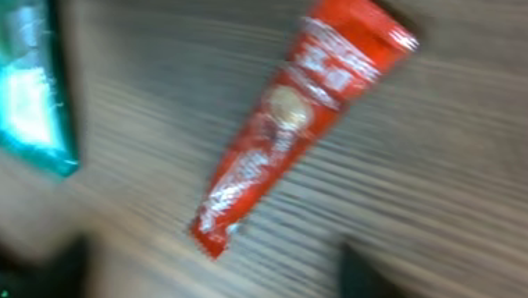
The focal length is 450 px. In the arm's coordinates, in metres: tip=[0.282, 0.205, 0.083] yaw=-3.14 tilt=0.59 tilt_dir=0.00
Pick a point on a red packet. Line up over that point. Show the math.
Red packet: pixel (350, 45)
Going straight down, the gripper lands at: (354, 97)
Offset right in the image ≈ -0.004 m
Offset up in the image ≈ 0.020 m
Image right, in the arm's axes = (cos(yaw), sin(yaw)) = (cos(-3.14), sin(-3.14)) = (-1.000, -0.002)
Image up, in the arm's axes = (-sin(yaw), cos(yaw)) = (0.002, -1.000)
Move = offset right × image right + offset up × image up = -0.004 × (-1.000, -0.002) + 0.020 × (0.002, -1.000) = (0.004, -0.020) m
Target = tip + move = (0.282, 0.205) + (0.004, -0.020) = (0.286, 0.185) m
Length of the move = √(0.004² + (-0.020)²) = 0.02040 m
Lined up before the move (within 0.02 m)? 0.02040 ≥ 0.02, so no
